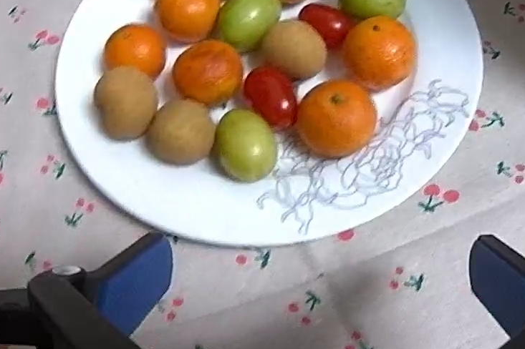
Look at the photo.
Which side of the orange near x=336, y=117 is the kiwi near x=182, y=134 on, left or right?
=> left
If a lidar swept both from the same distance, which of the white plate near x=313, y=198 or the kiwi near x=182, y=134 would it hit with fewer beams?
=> the kiwi
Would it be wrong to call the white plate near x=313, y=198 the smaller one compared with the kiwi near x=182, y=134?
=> yes
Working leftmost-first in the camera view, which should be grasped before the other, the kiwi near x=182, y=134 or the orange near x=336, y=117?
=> the kiwi
